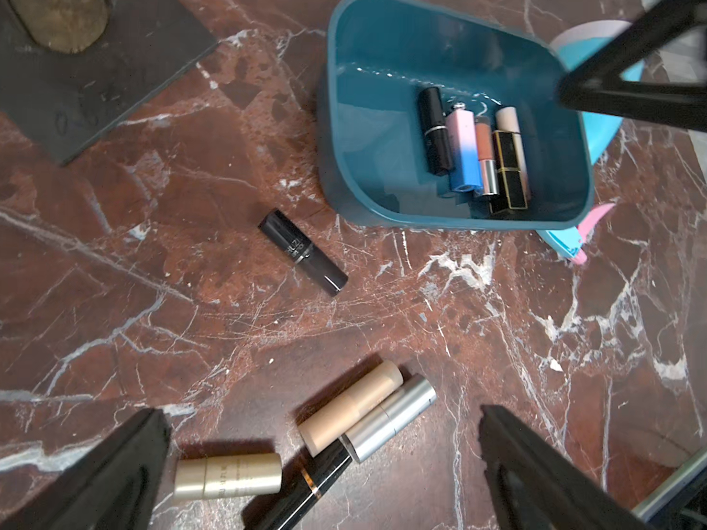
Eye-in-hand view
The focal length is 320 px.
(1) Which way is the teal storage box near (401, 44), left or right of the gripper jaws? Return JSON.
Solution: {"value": "right"}
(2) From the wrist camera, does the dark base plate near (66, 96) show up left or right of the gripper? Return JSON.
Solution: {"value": "left"}
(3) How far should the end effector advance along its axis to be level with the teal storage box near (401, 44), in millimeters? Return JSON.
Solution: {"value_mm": 259}
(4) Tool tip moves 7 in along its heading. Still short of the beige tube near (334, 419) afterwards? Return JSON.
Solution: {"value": false}
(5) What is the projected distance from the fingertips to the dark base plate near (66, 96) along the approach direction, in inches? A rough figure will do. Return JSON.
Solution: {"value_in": 7}
